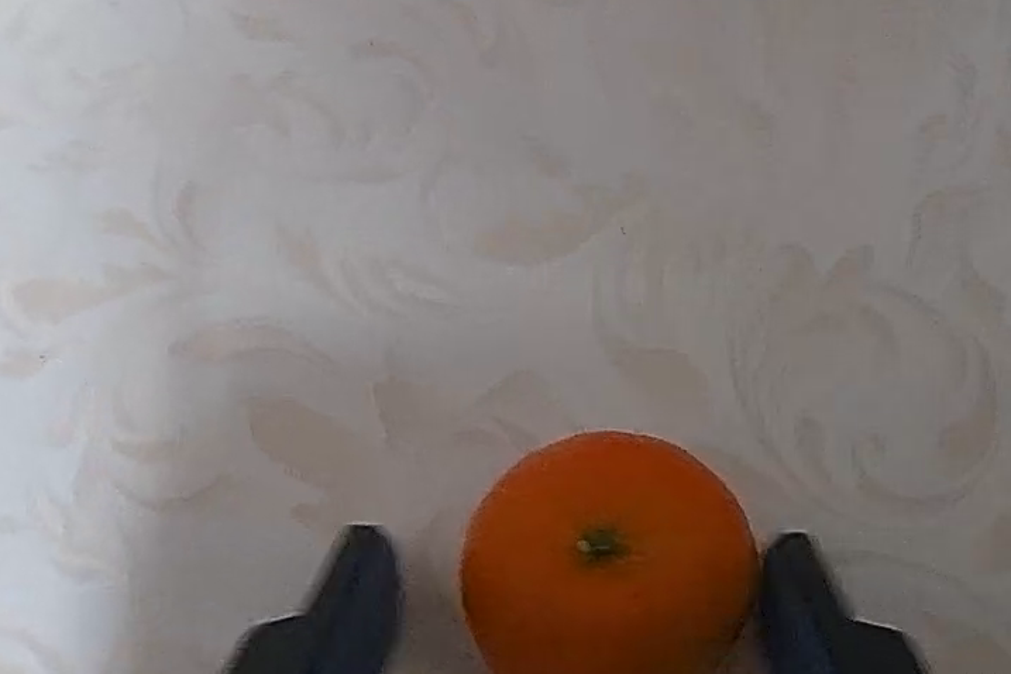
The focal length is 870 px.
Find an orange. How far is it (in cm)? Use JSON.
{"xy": [609, 574], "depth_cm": 9.6}
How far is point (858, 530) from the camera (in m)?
0.125
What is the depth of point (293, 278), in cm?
15.1
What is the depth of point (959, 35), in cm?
18.3
